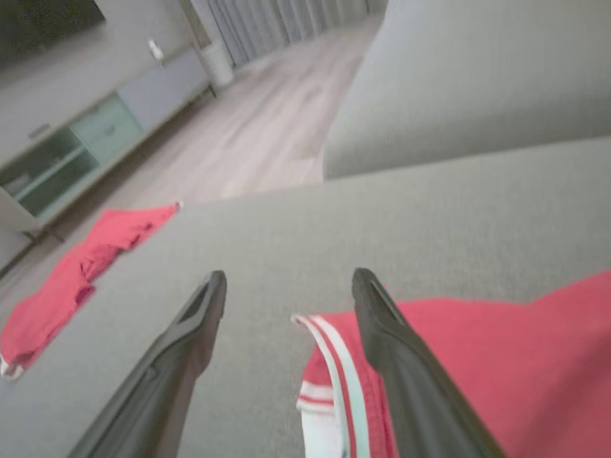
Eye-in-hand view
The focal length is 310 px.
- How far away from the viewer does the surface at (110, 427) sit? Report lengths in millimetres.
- I'd estimate 53 mm.
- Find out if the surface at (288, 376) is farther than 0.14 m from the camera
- Yes
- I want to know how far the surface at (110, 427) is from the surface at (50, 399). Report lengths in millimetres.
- Straight line: 376 mm.
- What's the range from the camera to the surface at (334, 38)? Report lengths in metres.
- About 3.054 m from the camera.
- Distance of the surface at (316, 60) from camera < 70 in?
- No
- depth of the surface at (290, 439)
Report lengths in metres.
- About 0.189 m.
